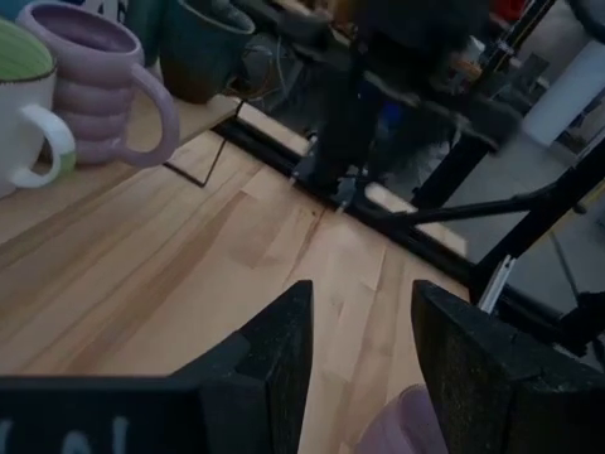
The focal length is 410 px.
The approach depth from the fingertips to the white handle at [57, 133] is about 15.4 cm.
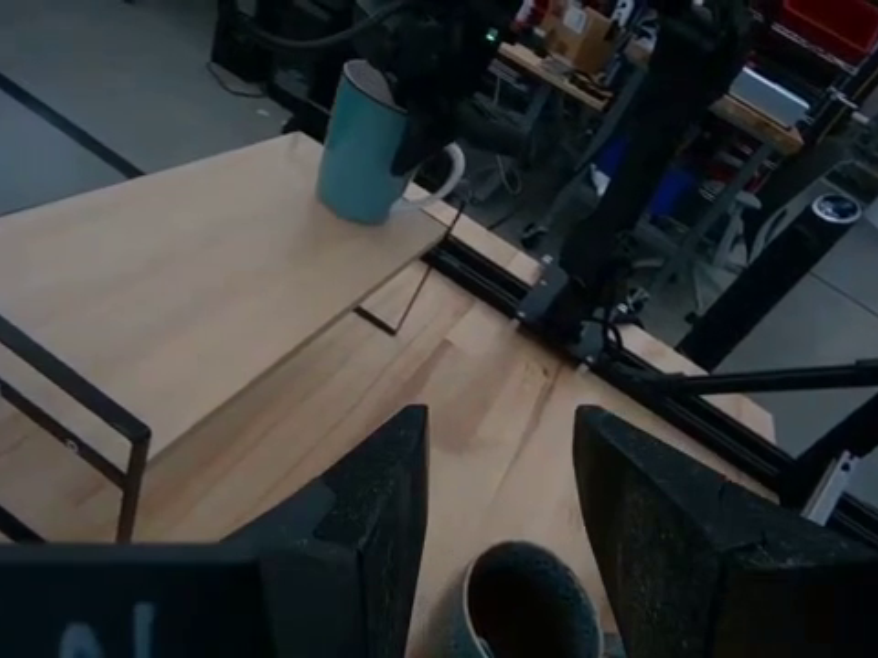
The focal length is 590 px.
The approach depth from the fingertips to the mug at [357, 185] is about 43.7 cm.
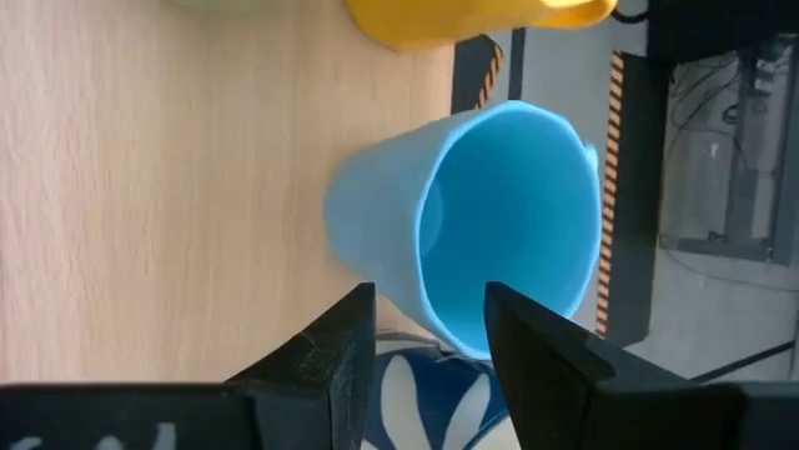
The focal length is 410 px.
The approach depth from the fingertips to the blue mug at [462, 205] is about 10.8 cm.
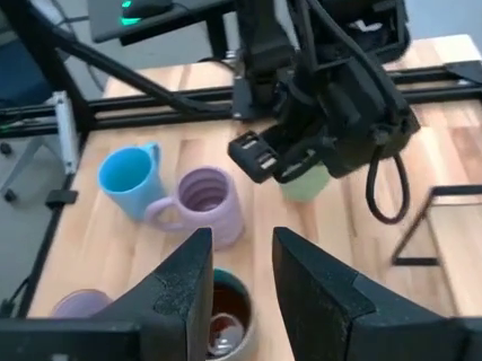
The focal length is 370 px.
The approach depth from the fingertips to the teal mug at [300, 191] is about 39.5 cm.
